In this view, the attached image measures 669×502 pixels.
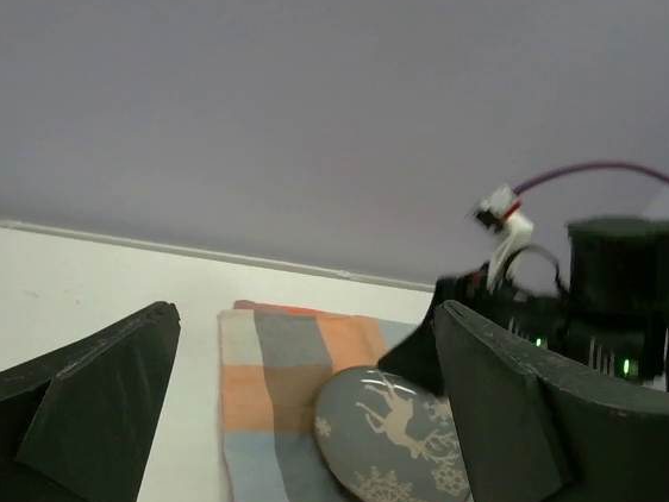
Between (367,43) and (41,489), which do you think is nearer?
(41,489)

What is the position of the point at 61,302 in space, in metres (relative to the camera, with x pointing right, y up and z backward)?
(-0.349, -0.066, -0.582)

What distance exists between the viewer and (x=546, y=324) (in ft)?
1.115

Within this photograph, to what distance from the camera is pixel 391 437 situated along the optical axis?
22.67 inches

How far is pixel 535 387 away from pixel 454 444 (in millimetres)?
571

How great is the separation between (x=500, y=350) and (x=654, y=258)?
0.860 feet

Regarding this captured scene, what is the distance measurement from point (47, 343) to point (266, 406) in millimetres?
264

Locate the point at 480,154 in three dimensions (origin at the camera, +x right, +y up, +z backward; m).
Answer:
(0.241, 0.160, -0.776)

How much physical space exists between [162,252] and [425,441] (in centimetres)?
48.0

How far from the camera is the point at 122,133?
64.5 cm

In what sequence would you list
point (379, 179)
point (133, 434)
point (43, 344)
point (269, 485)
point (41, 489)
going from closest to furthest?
1. point (41, 489)
2. point (133, 434)
3. point (269, 485)
4. point (43, 344)
5. point (379, 179)

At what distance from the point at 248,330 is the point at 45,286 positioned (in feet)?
0.886

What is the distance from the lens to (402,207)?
813 millimetres

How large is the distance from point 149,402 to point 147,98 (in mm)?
592

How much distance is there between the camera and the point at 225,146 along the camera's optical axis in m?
0.685

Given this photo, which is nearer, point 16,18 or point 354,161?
point 16,18

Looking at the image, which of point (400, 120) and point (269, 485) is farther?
point (400, 120)

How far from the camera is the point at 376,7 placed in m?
0.609

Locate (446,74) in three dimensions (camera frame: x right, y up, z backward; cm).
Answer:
(16.4, 25.7, -68.3)

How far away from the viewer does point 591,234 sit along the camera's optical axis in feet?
1.035

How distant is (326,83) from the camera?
658mm

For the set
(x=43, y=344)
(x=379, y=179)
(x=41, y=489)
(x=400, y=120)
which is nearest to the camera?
(x=41, y=489)

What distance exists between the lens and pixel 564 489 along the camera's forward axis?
72 millimetres
